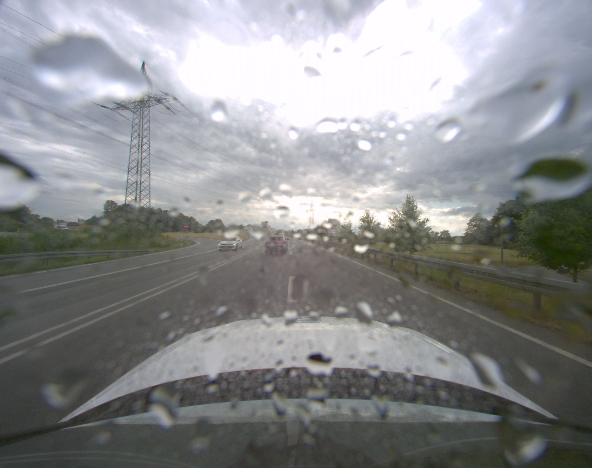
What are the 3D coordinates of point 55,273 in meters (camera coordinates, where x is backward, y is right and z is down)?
(-9.52, -10.51, 1.75)

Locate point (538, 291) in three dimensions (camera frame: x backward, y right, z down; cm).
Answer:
(-397, 428, 105)

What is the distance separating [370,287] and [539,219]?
7518mm

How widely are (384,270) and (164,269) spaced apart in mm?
9954

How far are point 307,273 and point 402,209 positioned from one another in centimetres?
1300

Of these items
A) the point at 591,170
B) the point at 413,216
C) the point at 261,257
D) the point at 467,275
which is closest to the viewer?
the point at 467,275

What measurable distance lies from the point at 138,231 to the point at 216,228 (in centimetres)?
1968

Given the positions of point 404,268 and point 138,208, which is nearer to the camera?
point 404,268

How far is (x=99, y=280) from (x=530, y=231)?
640 inches

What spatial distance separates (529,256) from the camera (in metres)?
8.20

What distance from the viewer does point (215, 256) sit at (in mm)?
16409

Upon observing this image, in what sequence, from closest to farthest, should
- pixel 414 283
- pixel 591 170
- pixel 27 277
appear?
pixel 414 283 → pixel 591 170 → pixel 27 277

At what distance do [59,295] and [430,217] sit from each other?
20389 mm

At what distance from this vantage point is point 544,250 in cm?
810

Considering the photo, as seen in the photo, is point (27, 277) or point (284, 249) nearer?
point (27, 277)

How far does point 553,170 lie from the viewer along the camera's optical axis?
8.13 meters

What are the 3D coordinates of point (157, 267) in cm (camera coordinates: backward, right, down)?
(-1090, -704, 169)

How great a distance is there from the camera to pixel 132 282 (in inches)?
297

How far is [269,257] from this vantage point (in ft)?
53.1

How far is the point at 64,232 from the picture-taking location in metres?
21.8

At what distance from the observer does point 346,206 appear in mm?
29008

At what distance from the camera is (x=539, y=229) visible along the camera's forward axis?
8.29 meters

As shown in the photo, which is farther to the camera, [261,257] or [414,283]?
[261,257]
